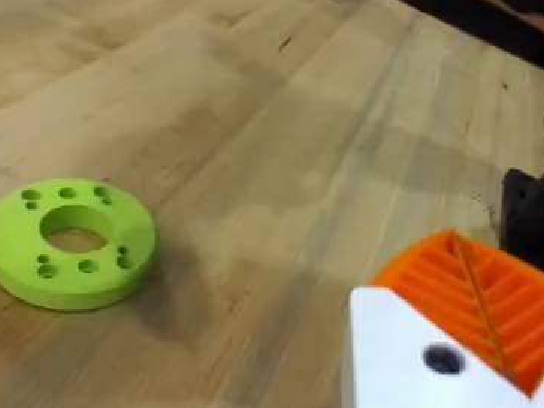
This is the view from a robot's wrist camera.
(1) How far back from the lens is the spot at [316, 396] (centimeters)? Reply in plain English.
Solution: Relative to the camera, the spot at [316, 396] sits at a depth of 29.1 centimeters.
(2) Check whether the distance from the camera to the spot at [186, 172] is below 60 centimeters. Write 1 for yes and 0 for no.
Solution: 1
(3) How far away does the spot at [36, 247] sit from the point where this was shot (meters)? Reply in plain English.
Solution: The z-distance from the camera to the spot at [36, 247] is 0.292 meters.
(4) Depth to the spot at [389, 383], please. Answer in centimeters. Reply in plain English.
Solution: The estimated depth of the spot at [389, 383] from the camera is 10.2 centimeters.
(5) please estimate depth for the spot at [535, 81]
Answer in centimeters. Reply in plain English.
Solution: The spot at [535, 81] has a depth from the camera of 77.5 centimeters.
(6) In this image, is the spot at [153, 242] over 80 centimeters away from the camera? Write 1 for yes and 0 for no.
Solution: 0
